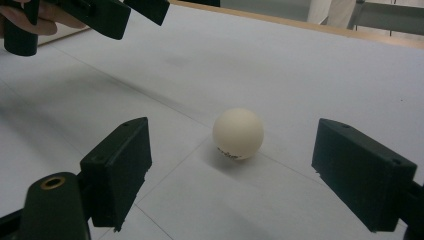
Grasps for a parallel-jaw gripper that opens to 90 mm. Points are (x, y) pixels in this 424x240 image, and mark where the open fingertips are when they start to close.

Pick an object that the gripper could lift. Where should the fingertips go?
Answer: [[208, 137], [269, 150]]

